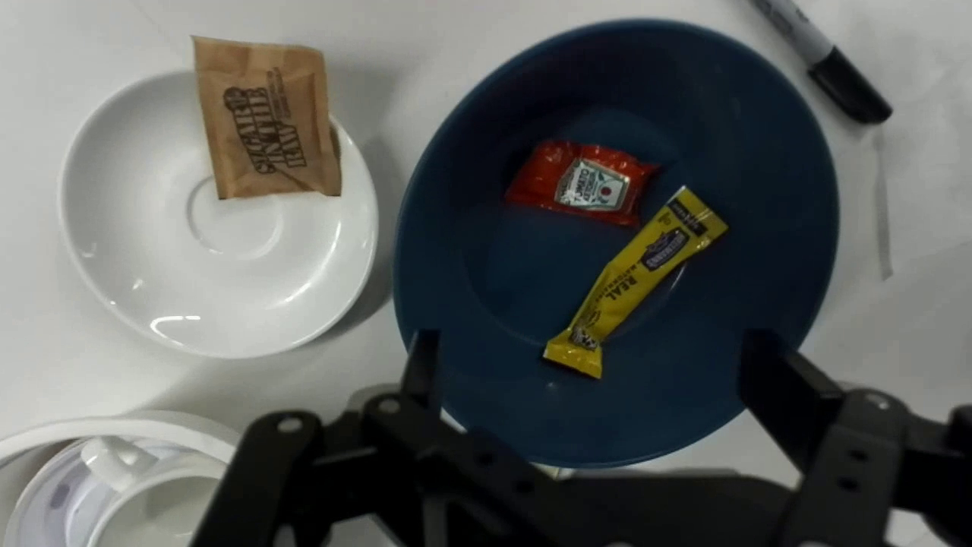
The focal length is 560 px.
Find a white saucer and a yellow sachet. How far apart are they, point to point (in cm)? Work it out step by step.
White saucer: pixel (228, 297), depth ≈ 24.8 cm
Yellow sachet: pixel (634, 280), depth ≈ 27.4 cm
Offset across the image ≈ 18.8 cm
Depth offset = 27.4 - 24.8 = 2.6 cm
Distance = √(offset across the image² + depth offset²) = √(18.8² + 2.6²) = 19.0 cm
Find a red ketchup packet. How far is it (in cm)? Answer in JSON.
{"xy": [582, 181], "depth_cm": 25.6}
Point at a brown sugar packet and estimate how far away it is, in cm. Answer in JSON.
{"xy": [270, 118], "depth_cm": 21.5}
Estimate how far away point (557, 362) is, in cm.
27.9
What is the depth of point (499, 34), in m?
0.242
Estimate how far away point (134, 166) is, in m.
0.224
